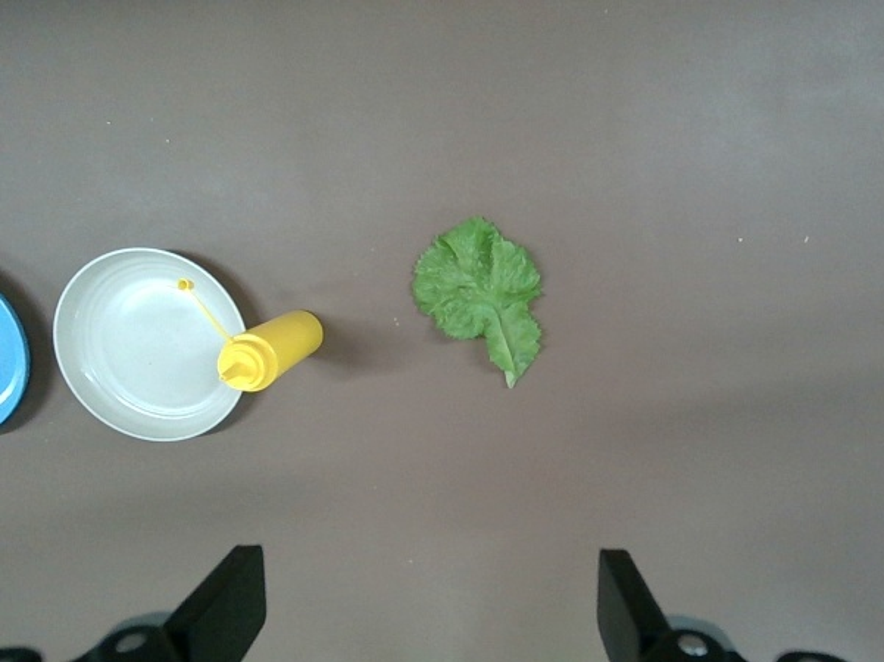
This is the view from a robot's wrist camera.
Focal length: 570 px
the yellow bottle at pixel x=256, y=356 sideways distance from gripper - left by 6.1 in
pre-approach TCP alignment for the green lettuce leaf at pixel x=475, y=283 - right by 0.6 in, up by 3.3 in
forward reach from the gripper tips to the green lettuce leaf at pixel x=475, y=283 - 16.0 in
the yellow bottle at pixel x=256, y=356 depth along approach from the gripper tips - 11.2 in
